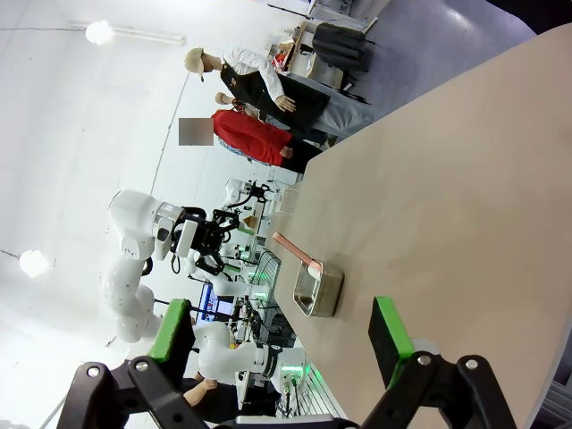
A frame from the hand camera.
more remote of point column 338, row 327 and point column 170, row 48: Point column 170, row 48
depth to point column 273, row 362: 3.7 feet
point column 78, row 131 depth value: 12.7 feet
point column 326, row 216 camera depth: 3.0 feet
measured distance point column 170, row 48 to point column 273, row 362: 15.7 feet
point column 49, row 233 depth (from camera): 12.4 feet
